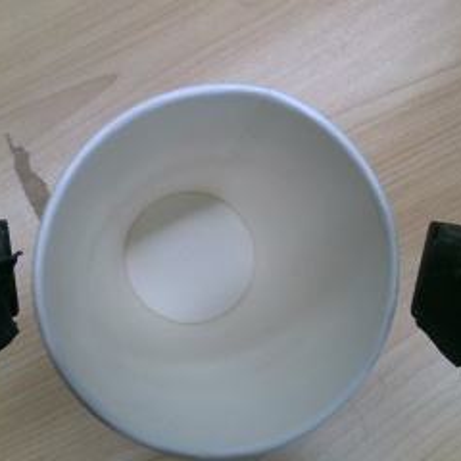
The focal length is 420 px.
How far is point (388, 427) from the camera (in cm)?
17.2
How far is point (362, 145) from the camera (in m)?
0.177
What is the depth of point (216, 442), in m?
0.086
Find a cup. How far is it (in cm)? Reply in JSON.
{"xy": [216, 383], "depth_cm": 11.3}
